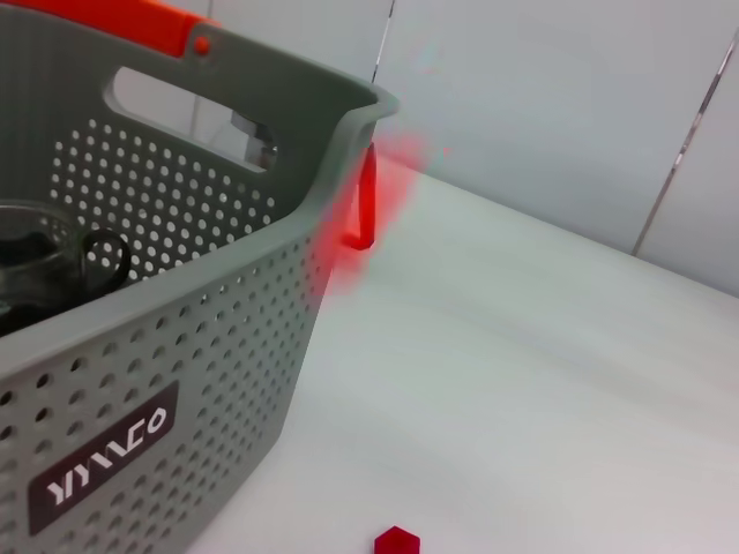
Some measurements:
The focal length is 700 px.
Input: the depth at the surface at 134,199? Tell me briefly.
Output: The camera is 41 centimetres from the surface at 134,199.
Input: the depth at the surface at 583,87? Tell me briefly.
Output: The camera is 83 centimetres from the surface at 583,87.
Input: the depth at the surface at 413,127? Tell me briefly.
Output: The camera is 93 centimetres from the surface at 413,127.
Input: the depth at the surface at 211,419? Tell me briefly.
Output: The camera is 26 centimetres from the surface at 211,419.
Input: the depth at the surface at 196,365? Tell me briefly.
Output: The camera is 23 centimetres from the surface at 196,365.
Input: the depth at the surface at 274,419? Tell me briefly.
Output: The camera is 35 centimetres from the surface at 274,419.
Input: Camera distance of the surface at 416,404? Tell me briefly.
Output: 45 centimetres, roughly.
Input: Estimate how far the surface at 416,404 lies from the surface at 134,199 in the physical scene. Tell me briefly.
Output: roughly 21 centimetres
